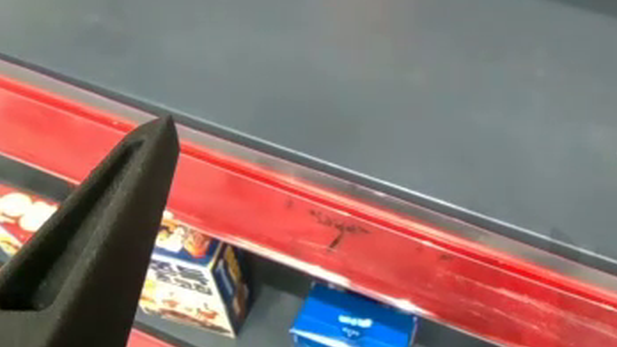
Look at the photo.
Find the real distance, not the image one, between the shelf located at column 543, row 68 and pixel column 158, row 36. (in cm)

18.5

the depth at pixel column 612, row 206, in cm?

22.9

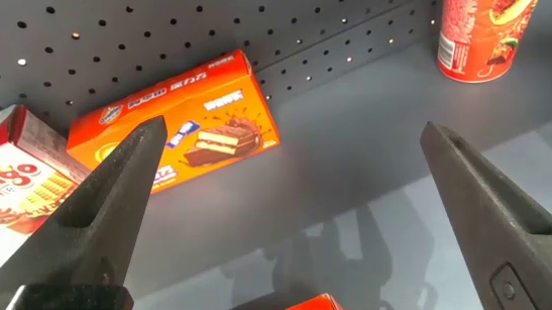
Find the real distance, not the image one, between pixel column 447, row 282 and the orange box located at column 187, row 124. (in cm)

23.6

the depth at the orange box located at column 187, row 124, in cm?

28.8

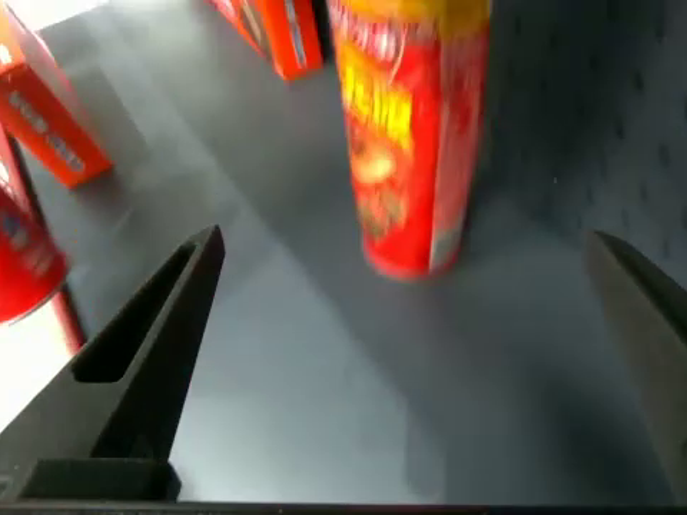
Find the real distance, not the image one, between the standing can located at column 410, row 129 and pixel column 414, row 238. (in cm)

8.1

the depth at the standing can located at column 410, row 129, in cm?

21.7

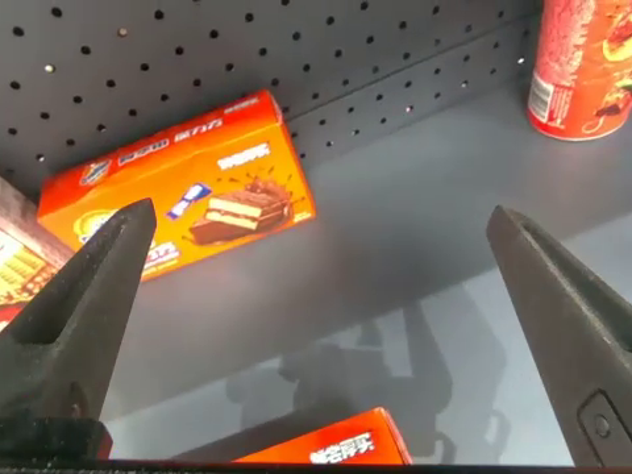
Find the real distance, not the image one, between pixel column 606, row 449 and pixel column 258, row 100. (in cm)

24.7

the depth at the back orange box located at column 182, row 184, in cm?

27.8

